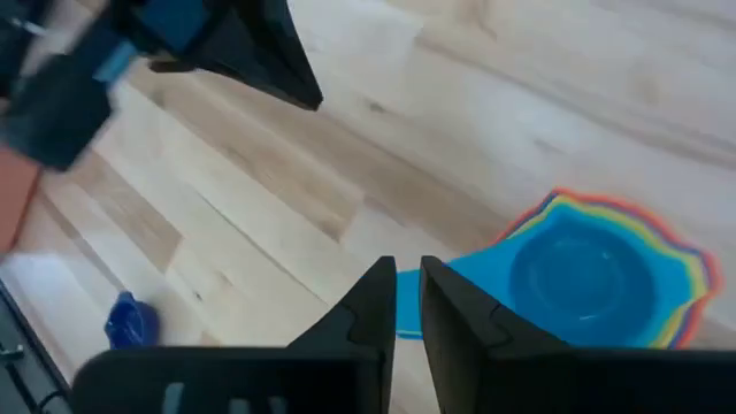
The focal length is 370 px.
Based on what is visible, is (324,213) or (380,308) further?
(324,213)

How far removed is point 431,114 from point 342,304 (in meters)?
0.212

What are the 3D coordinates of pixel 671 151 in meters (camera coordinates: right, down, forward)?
(0.164, -0.033, 0.203)

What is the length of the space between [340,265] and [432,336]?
7.73 inches

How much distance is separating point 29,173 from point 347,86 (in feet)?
1.447

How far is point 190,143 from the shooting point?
0.364 meters

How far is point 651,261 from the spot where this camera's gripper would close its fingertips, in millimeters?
111

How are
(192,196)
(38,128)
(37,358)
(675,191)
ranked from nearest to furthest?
(38,128) < (675,191) < (192,196) < (37,358)

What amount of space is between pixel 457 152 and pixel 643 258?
0.129m

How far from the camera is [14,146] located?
0.383 ft

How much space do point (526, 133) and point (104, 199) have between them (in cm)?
43.8

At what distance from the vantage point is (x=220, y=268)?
0.334m

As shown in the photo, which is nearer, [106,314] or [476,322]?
[476,322]

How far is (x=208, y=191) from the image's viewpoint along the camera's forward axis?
0.348 m

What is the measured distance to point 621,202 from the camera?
211 mm

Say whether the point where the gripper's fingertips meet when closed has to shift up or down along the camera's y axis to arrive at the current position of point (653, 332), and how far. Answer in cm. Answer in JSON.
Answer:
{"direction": "down", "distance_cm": 3.1}

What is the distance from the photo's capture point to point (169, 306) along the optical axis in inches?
14.03

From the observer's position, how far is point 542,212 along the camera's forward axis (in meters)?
0.171

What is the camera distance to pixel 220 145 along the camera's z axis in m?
0.347

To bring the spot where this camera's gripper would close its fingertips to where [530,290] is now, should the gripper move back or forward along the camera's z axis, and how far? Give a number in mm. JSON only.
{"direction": "forward", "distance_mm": 62}

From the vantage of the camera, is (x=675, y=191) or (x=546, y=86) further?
(x=546, y=86)

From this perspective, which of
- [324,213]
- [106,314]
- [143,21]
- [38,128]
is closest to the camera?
[38,128]

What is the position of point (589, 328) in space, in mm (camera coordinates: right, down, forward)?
(95, 52, 163)

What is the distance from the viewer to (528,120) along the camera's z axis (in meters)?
0.235

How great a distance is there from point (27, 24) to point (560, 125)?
2.157 ft

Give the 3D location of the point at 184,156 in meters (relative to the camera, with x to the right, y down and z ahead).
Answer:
(-0.185, -0.053, 0.365)

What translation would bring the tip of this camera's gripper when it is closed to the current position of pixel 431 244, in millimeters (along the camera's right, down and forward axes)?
(30, 4, 146)
